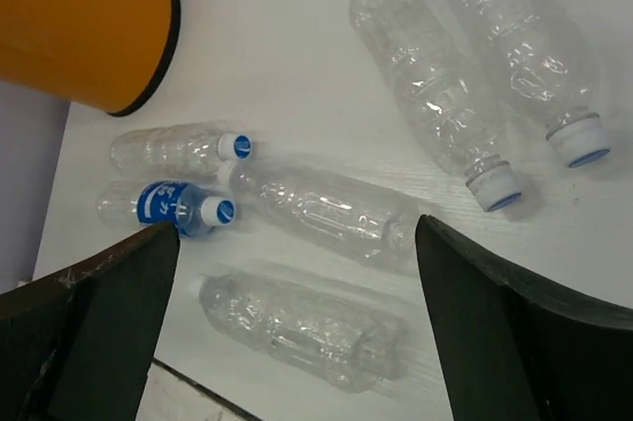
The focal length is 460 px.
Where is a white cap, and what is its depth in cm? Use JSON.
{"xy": [579, 141], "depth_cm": 27.9}
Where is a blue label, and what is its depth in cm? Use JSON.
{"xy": [157, 203], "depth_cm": 48.8}
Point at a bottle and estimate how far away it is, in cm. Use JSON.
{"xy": [535, 52], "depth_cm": 29.7}
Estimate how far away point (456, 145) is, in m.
0.329
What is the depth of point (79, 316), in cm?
8.7
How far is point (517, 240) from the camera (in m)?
0.320
